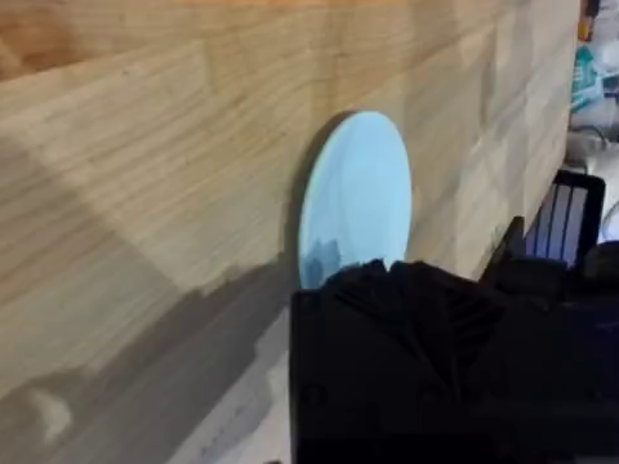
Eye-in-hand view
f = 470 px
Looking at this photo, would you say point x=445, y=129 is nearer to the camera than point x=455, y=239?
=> Yes
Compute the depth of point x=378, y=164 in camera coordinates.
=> About 251 mm
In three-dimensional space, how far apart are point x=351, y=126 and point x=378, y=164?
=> About 38 mm
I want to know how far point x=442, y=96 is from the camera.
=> About 334 mm
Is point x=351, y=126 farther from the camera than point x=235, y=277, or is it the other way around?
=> Point x=351, y=126
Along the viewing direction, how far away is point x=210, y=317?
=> About 167 mm
